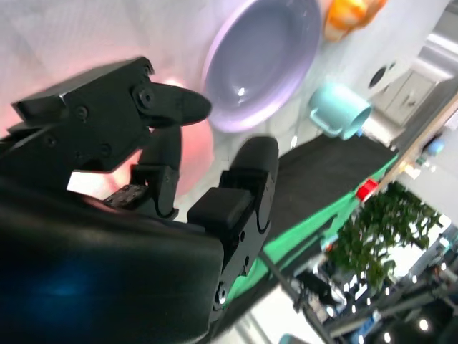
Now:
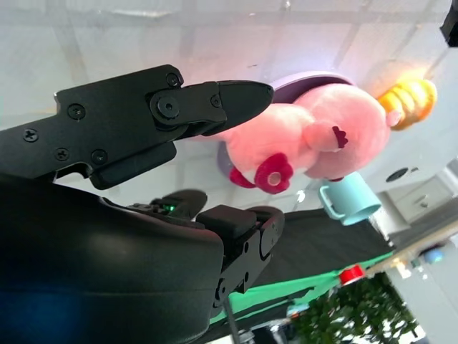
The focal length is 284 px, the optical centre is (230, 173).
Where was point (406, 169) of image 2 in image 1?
[385, 67]
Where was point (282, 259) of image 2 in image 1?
[299, 199]
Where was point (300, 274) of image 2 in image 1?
[320, 206]
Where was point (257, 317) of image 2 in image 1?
[297, 261]
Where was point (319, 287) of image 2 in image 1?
[342, 213]
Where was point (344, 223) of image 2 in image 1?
[344, 137]
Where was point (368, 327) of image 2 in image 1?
[397, 235]
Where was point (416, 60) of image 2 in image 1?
out of view
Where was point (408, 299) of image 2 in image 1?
[424, 195]
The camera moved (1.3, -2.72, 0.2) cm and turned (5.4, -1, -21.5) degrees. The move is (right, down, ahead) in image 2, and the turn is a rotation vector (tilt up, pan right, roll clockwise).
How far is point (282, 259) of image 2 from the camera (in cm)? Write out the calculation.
Same point in image 1: (299, 199)
Lens distortion: small
Corrected for the turn = (299, 199) rotated by (-5.4, 1, 21.5) degrees = (286, 251)
Parallax in y = 251 - 259 = -8 px, too small to triangulate
Estimated depth: about 96.4 cm
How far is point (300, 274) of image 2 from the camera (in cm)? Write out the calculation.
Same point in image 1: (320, 206)
Lens distortion: small
Corrected for the turn = (320, 206) rotated by (-5.4, 1, 21.5) degrees = (303, 266)
Parallax in y = 266 - 274 = -8 px, too small to triangulate
Estimated depth: about 95.2 cm
